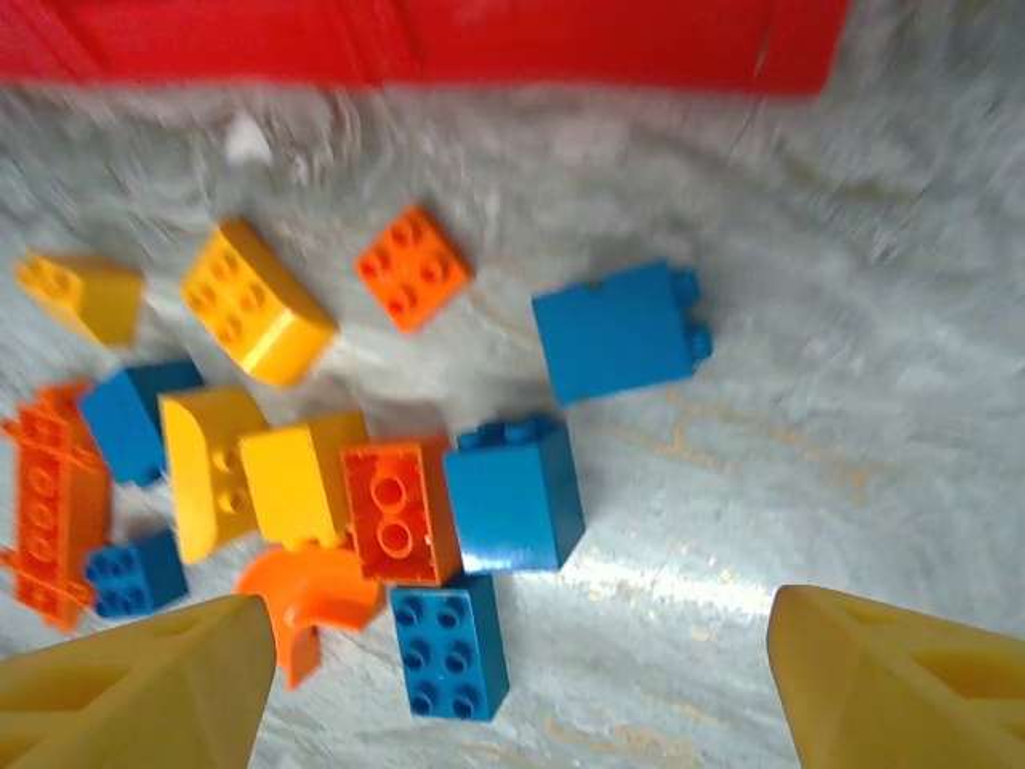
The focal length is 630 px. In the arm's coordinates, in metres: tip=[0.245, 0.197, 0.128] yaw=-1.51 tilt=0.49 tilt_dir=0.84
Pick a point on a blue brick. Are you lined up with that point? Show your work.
Blue brick: pixel (617, 329)
Spot straight below the gripper: (647, 459)
Offset right in the image ≈ -0.002 m
Offset up in the image ≈ 0.042 m
Image right, in the arm's axes = (cos(yaw), sin(yaw)) = (cos(-1.51), sin(-1.51)) = (0.061, -0.998)
Image up, in the arm's axes = (-sin(yaw), cos(yaw)) = (0.998, 0.061)
Move = offset right × image right + offset up × image up = -0.002 × (0.061, -0.998) + 0.042 × (0.998, 0.061) = (0.042, 0.005) m
Goal = tip + move = (0.245, 0.197) + (0.042, 0.005) = (0.287, 0.202) m
Length of the move = √(0.042² + 0.005²) = 0.042 m
Lined up (within 0.02 m)? 0.042 ≥ 0.02, so no
